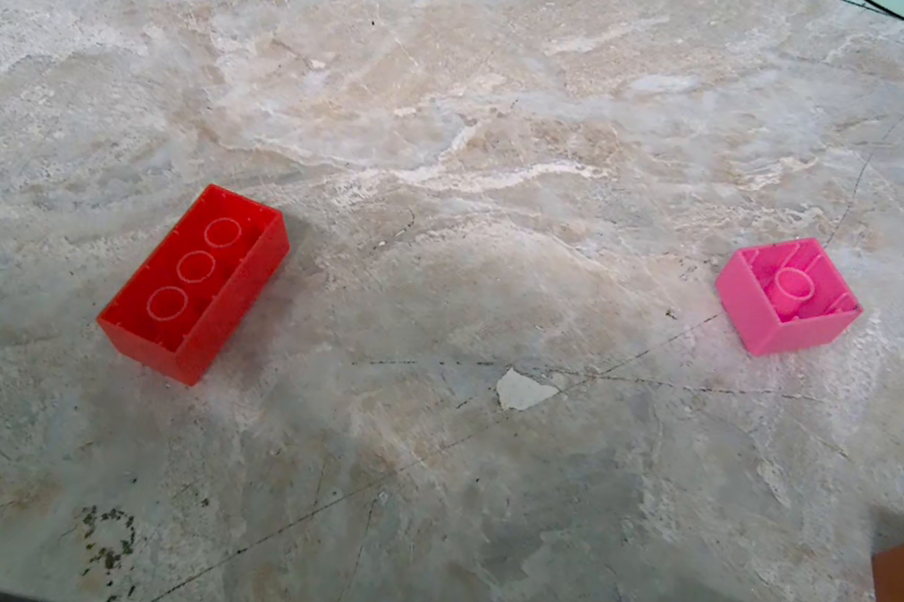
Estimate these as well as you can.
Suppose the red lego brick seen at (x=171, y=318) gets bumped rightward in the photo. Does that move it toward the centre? yes
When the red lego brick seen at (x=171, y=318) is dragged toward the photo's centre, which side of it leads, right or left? right
